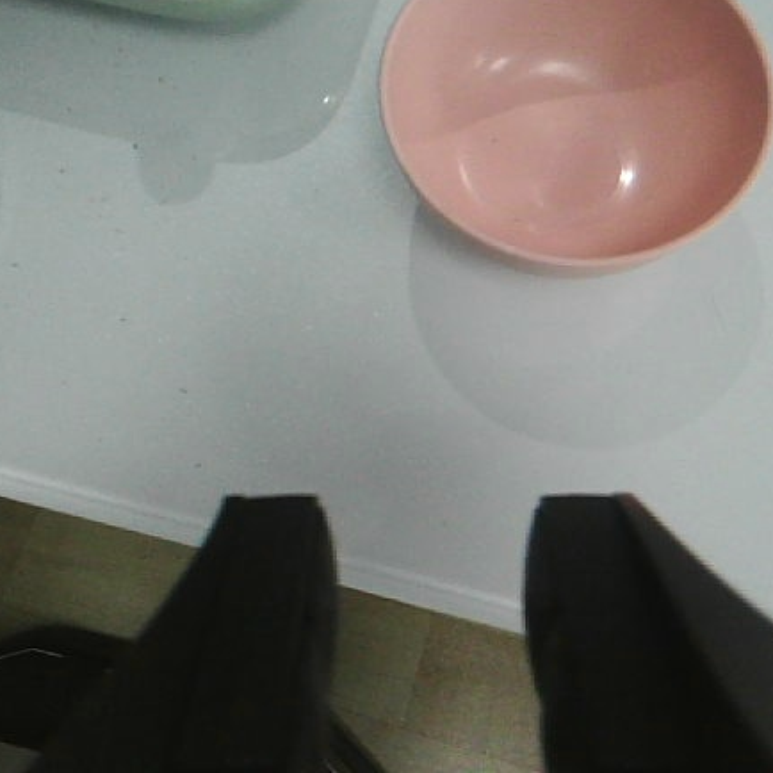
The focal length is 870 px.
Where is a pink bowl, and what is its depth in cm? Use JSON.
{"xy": [576, 86], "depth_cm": 35.5}
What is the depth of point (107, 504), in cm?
31.7
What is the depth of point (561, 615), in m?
0.091
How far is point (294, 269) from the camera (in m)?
0.345
